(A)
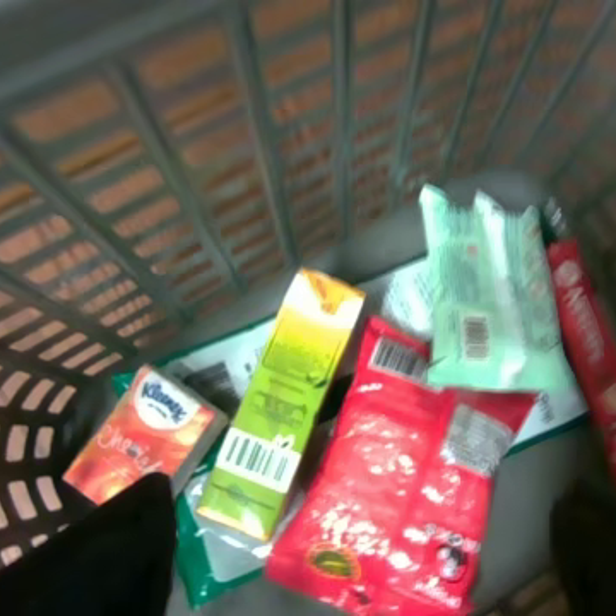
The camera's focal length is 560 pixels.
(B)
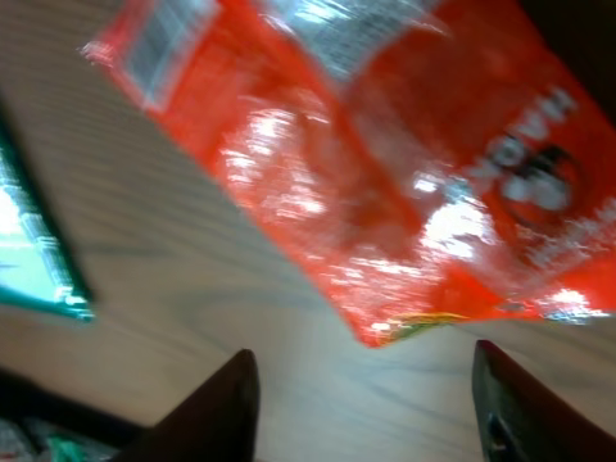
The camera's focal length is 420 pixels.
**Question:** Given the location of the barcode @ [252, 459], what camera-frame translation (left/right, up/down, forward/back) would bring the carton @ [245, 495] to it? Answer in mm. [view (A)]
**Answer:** 3 millimeters right / 16 millimeters up / 4 millimeters forward

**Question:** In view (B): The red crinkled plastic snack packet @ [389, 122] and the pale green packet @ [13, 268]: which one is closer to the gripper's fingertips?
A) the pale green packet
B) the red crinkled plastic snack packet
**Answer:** B

